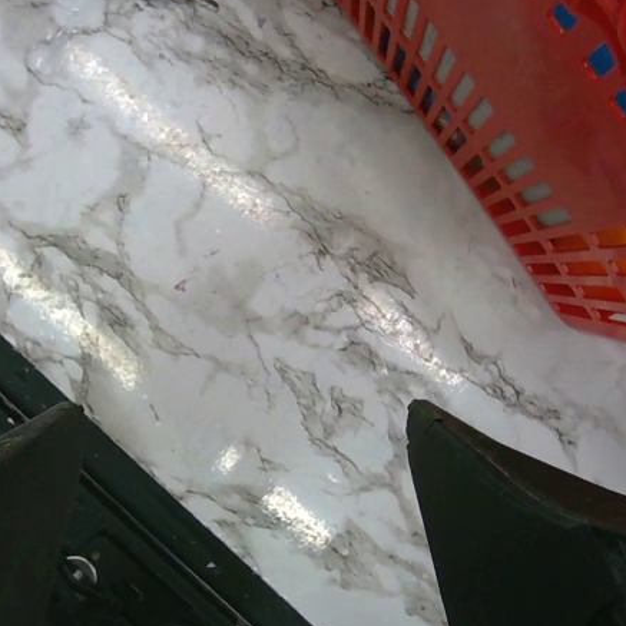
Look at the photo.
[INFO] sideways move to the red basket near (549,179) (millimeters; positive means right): +133
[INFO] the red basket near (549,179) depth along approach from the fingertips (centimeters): 13.2
